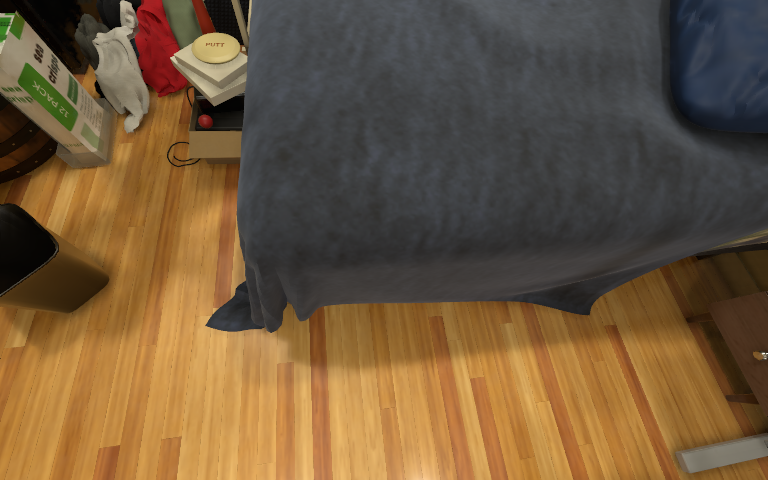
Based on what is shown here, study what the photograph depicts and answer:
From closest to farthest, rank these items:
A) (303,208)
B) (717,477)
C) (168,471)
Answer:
(303,208) → (168,471) → (717,477)

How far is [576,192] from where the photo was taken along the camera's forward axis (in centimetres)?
74.4

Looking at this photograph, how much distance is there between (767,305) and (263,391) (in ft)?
5.69

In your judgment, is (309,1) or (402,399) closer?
(309,1)

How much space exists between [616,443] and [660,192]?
0.93m

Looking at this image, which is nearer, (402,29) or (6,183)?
(402,29)

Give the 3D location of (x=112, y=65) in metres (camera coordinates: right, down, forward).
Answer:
(-1.224, -0.787, 1.407)

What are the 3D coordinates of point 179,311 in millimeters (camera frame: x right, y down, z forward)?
(-737, 258, 1125)

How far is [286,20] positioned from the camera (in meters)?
0.87

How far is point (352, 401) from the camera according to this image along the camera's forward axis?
3.519 ft

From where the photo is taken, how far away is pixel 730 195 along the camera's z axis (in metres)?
0.80

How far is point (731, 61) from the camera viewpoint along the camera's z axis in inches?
29.94

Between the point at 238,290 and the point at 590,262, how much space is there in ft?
3.87

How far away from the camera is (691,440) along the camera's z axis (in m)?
1.15

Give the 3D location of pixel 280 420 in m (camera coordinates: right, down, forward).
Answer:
(-0.340, 0.592, 1.024)

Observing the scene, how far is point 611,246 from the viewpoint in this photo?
832 millimetres

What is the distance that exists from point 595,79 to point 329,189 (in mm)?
852

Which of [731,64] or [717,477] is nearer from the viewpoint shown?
[731,64]

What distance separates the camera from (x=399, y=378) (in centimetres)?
112.1

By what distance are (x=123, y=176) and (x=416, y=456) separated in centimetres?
158.3

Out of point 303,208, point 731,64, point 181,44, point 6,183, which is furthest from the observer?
point 181,44

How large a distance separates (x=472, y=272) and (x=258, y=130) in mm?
662

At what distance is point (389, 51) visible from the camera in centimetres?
86.6
